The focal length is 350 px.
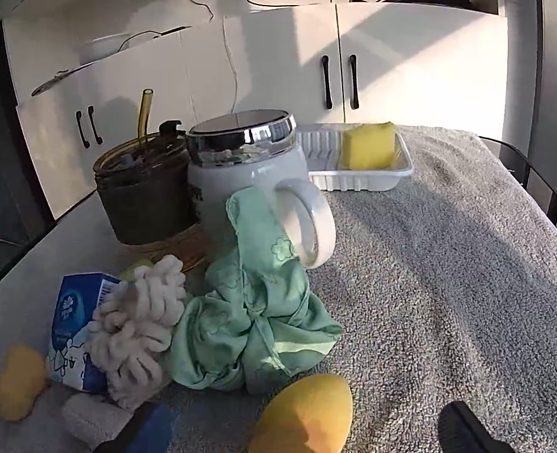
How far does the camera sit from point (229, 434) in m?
0.156

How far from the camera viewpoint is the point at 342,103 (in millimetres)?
779

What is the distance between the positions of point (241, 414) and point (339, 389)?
0.062 metres

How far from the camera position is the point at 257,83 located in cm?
80.6

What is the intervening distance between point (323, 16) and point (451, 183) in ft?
1.756

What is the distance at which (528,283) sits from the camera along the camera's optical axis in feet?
0.723

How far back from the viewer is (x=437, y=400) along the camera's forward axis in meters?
0.154

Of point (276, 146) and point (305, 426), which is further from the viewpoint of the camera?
point (276, 146)

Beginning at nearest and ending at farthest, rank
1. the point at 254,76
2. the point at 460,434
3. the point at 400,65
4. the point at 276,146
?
1. the point at 460,434
2. the point at 276,146
3. the point at 400,65
4. the point at 254,76

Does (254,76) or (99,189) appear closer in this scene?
(99,189)

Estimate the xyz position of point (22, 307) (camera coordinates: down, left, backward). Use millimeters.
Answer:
(67, 281, -296)

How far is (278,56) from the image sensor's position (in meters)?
0.761

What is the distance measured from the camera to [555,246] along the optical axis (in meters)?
0.263

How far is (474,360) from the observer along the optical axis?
0.169m

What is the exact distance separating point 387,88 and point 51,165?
1140 millimetres

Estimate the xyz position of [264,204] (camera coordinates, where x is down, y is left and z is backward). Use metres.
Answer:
(-0.014, 0.008, -0.212)

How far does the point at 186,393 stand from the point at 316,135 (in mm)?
447

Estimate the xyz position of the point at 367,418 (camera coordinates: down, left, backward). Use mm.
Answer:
(97, -46, -153)

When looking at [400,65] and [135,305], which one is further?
[400,65]

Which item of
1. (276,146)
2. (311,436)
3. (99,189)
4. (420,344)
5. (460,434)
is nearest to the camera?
(460,434)

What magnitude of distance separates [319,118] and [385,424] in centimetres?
75.8

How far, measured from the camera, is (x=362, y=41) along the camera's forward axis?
2.273ft

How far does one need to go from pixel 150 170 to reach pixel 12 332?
22.0 centimetres
